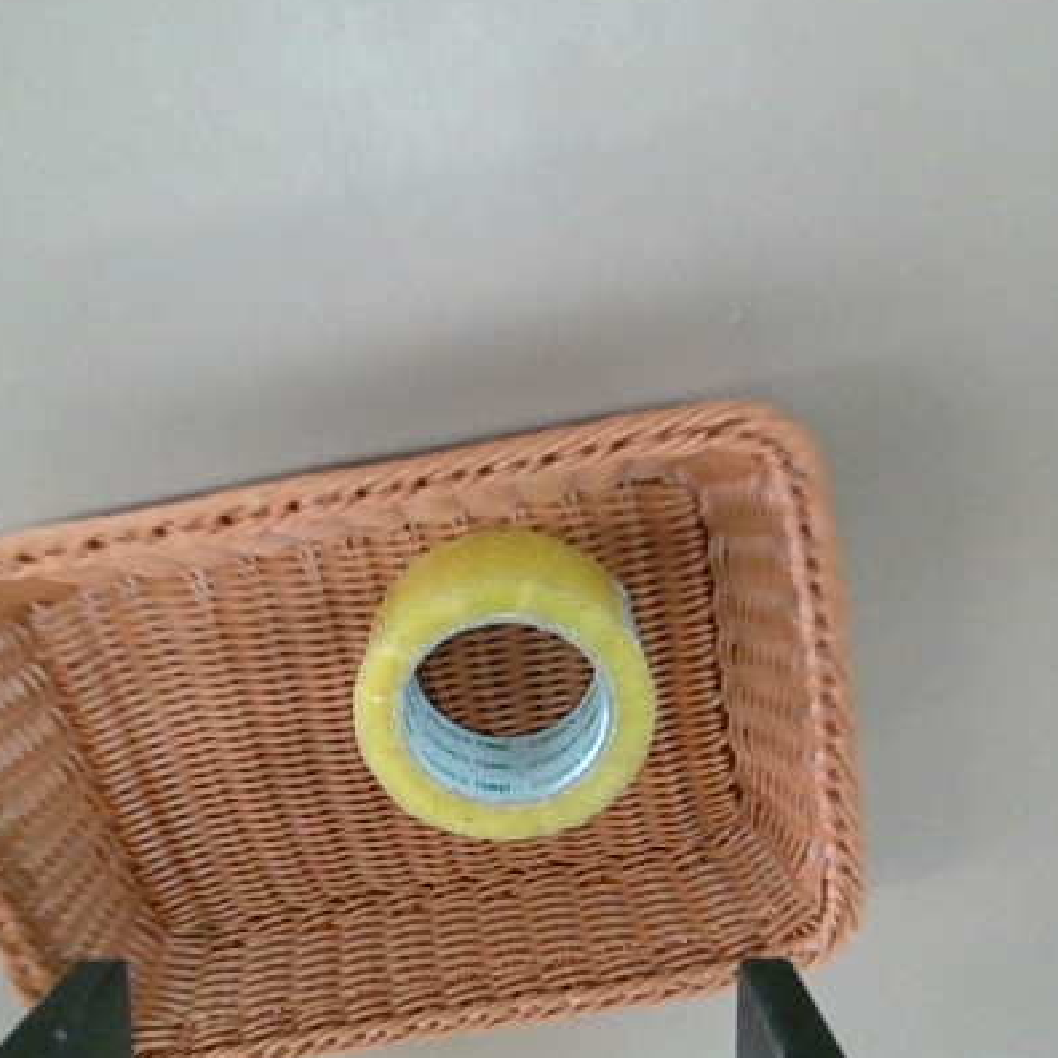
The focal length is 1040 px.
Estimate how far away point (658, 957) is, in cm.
42.2
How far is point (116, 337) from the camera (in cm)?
37.7
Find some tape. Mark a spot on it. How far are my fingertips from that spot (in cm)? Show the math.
Where the fingertips would meet: pixel (437, 982), depth ≈ 16.4 cm
Tape: pixel (468, 781), depth ≈ 39.5 cm
Ahead = object depth - fingertip depth = 39.5 - 16.4 = 23.1 cm
Right of the fingertips ≈ -0.3 cm
Down from the fingertips ≈ 1.0 cm
Distance = √(ahead² + right² + down²) = √(23.1² + (-0.3)² + 1.0²) = 23.1 cm
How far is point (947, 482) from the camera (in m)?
0.405
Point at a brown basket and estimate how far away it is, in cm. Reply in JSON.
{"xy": [110, 693], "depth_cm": 42.2}
